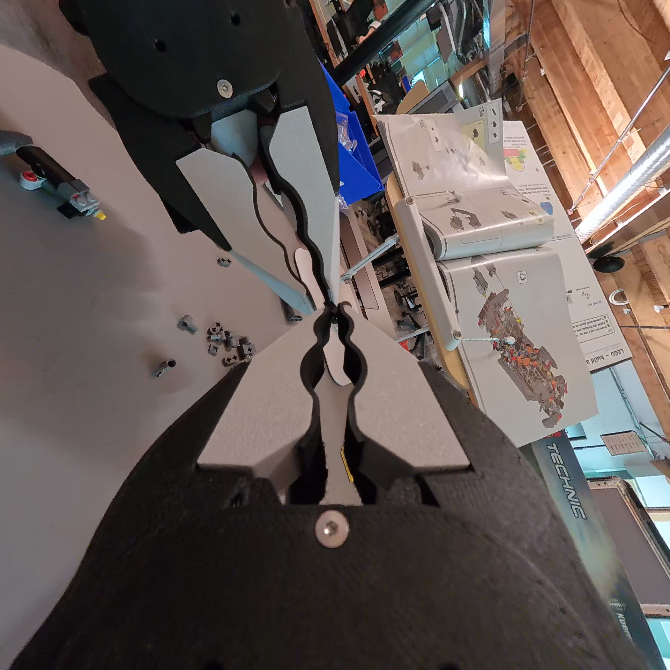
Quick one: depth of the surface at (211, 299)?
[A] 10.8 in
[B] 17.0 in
A
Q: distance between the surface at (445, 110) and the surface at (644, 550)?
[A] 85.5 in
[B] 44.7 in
B
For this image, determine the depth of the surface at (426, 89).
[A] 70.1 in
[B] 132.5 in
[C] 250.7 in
A
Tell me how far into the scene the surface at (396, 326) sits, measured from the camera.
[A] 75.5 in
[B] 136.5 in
B
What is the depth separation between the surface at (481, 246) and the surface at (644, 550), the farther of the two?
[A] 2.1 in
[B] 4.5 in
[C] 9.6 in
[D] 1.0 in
C
